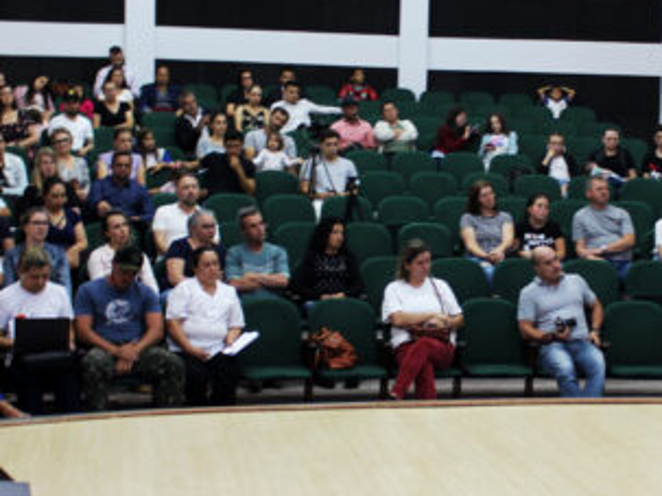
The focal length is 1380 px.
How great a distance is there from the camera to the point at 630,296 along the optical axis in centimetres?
867

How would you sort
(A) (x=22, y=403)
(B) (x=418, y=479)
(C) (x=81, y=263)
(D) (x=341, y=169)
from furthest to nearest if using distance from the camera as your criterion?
(D) (x=341, y=169), (C) (x=81, y=263), (A) (x=22, y=403), (B) (x=418, y=479)

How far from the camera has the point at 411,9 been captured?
608 inches

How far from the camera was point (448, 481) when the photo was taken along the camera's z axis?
14.7ft

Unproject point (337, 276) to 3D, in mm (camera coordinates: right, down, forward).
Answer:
(41, 165, 7946)

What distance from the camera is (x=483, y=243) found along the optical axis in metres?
9.04

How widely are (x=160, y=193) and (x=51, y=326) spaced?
2.77 meters

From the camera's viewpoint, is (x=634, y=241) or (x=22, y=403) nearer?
(x=22, y=403)

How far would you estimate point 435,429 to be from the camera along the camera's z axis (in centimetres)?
518

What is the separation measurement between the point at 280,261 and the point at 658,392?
7.99 ft

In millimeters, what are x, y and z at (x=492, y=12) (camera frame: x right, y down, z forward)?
(1821, -2645, 15540)

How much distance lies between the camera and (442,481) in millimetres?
4477

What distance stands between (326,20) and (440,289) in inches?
326

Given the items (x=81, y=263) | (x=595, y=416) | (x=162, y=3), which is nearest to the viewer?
(x=595, y=416)

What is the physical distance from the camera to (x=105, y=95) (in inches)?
491

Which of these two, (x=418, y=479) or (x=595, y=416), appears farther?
(x=595, y=416)

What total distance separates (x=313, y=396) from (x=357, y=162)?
360 cm

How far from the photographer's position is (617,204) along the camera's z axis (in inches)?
391

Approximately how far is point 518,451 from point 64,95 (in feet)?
30.0

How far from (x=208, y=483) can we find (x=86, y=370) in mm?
2671

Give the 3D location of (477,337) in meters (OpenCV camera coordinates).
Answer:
(0.81, 0.49, 7.57)

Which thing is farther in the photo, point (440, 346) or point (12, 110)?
point (12, 110)

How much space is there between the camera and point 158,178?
10.7 meters
